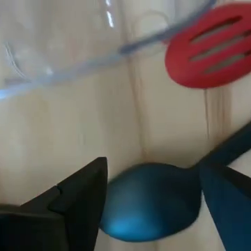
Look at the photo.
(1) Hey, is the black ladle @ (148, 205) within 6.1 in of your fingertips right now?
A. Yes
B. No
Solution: A
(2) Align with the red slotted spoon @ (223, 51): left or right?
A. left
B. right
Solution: B
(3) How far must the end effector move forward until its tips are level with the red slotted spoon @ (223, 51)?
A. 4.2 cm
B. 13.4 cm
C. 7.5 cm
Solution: C
